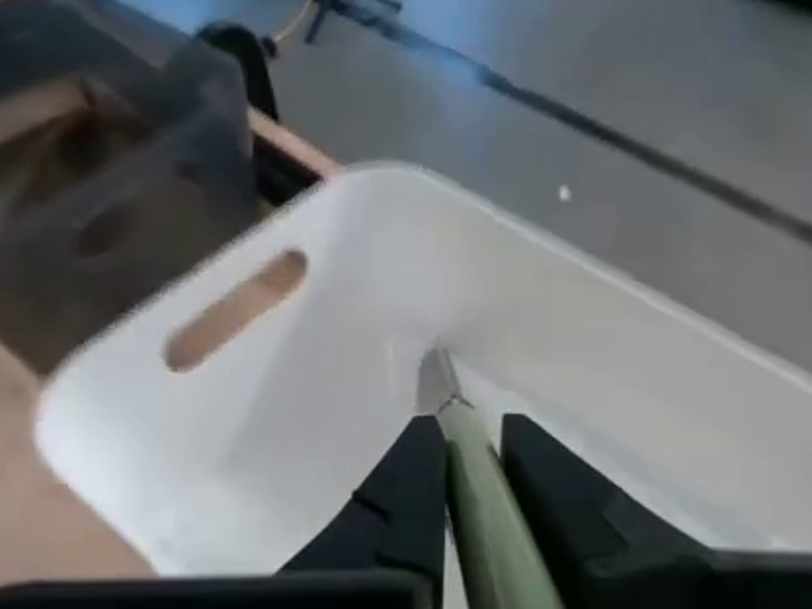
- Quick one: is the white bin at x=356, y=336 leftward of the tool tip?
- yes
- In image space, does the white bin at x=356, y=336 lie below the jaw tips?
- No.
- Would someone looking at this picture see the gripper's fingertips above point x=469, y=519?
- Yes.
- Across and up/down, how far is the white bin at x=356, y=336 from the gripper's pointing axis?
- Move 32 mm to the left and 30 mm down.
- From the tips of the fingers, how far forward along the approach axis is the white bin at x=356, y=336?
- 133 mm or so.
